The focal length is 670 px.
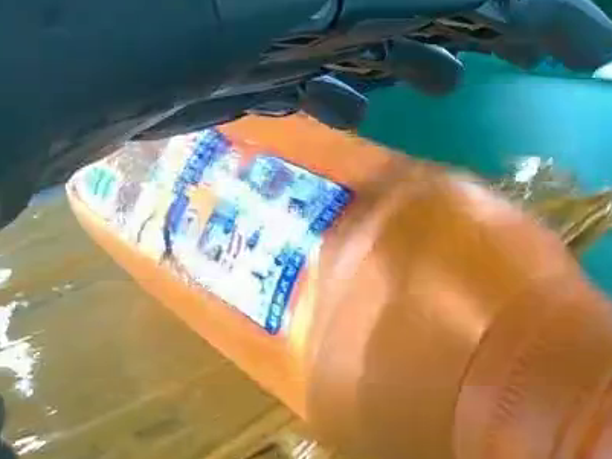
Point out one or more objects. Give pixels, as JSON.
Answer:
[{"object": "bottle", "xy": [405, 308]}]

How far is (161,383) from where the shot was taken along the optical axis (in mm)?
271

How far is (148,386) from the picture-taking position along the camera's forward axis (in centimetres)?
27.1

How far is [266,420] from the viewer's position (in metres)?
0.238

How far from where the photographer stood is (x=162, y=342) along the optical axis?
298 mm
